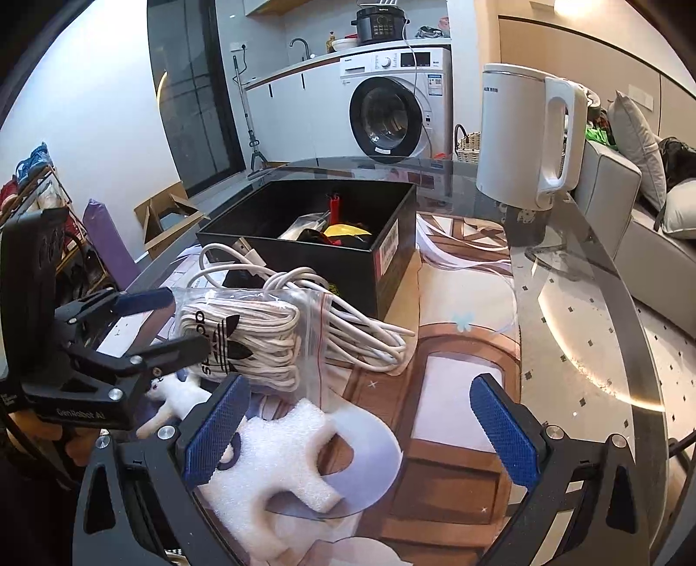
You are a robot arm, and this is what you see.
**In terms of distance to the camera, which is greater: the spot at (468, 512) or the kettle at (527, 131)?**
kettle at (527, 131)

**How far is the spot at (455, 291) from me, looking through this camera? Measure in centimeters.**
22.5

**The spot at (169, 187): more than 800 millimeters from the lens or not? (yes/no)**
Yes.

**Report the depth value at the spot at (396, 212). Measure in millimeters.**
184

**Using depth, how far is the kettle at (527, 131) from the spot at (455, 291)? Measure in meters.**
0.272

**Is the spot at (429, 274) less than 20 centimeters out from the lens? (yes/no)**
No.

